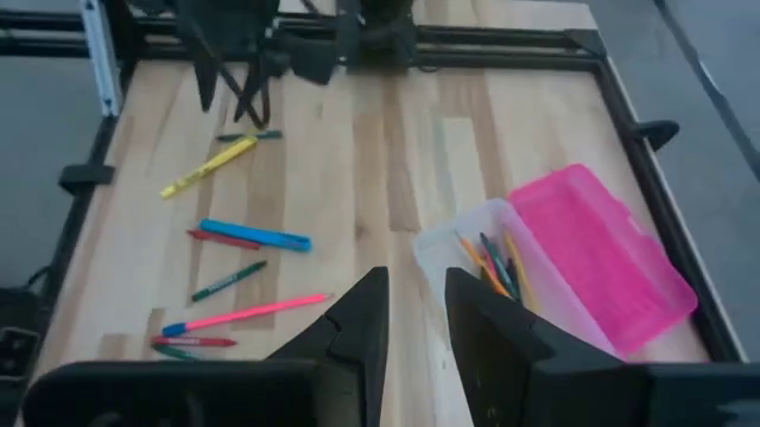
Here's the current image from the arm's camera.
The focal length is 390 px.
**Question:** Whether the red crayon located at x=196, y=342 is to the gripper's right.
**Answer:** no

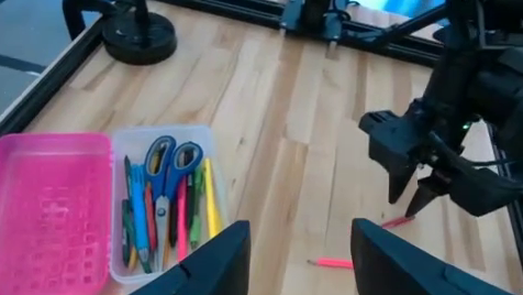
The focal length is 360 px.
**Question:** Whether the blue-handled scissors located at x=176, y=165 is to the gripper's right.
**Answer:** no

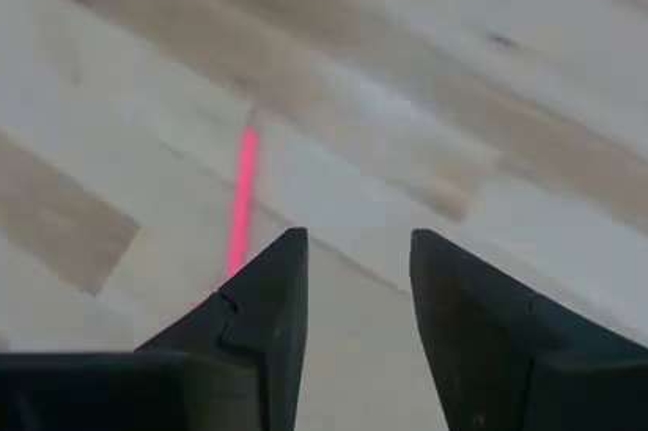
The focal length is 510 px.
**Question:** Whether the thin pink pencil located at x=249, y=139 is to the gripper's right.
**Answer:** no

